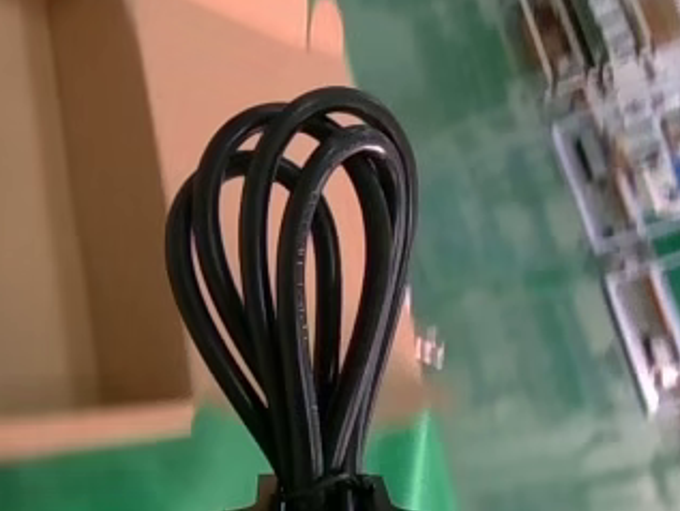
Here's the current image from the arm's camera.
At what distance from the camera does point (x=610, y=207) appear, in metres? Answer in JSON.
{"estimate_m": 5.68}
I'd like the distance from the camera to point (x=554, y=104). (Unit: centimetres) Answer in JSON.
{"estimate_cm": 587}
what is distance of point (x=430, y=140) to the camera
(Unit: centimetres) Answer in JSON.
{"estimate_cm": 364}
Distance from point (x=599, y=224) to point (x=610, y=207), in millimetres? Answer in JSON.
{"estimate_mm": 135}
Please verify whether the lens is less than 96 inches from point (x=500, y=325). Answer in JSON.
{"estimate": false}
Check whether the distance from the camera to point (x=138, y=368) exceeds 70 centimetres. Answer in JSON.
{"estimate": false}
